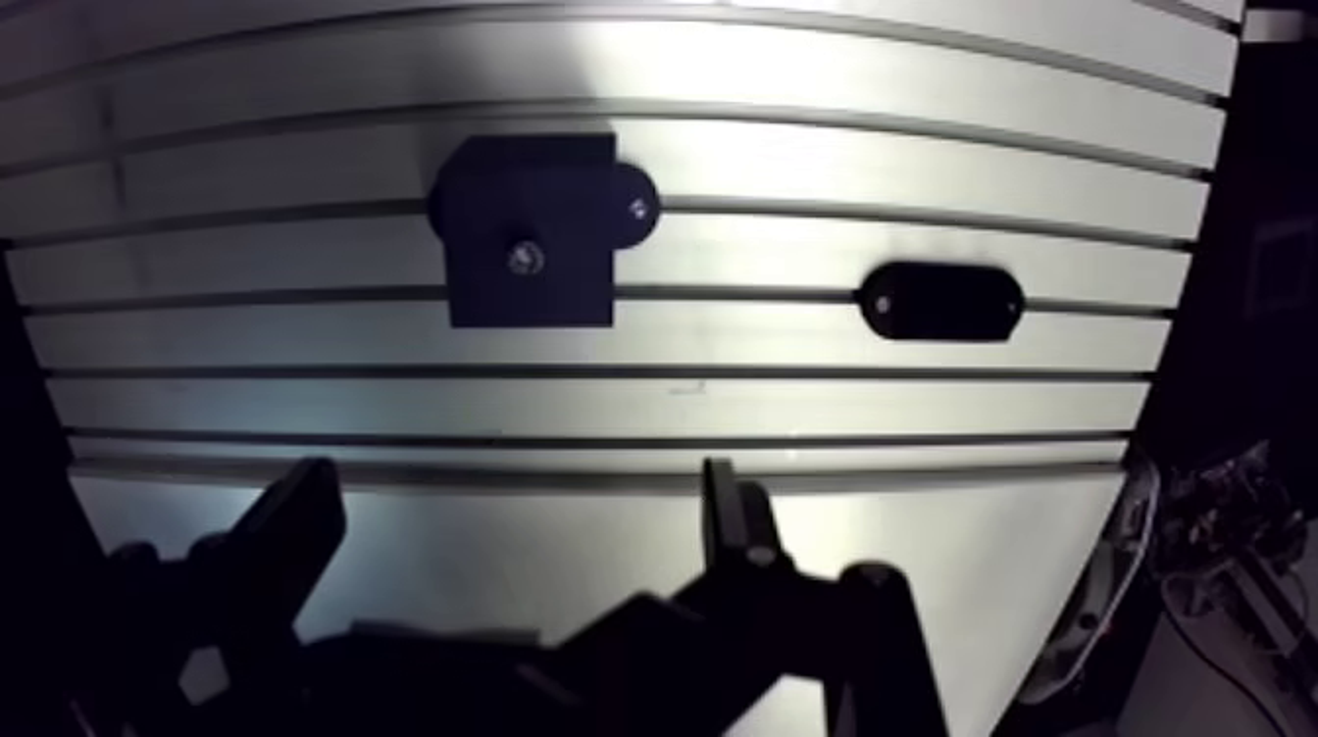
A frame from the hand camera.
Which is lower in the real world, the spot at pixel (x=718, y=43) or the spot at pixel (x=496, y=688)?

spot at pixel (x=718, y=43)

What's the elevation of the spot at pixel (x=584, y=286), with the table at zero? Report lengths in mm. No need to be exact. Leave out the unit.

71

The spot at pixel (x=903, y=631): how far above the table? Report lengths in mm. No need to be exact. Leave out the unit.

305

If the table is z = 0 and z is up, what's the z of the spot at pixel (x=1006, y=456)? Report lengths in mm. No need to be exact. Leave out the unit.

0

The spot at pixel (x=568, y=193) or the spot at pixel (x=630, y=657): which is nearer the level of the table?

spot at pixel (x=568, y=193)

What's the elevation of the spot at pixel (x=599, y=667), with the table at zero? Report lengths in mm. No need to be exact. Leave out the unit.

312

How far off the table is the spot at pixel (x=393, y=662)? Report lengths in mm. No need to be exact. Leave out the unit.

311

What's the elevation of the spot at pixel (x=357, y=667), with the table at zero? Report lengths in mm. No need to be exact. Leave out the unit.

313

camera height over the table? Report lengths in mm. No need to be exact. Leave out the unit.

373

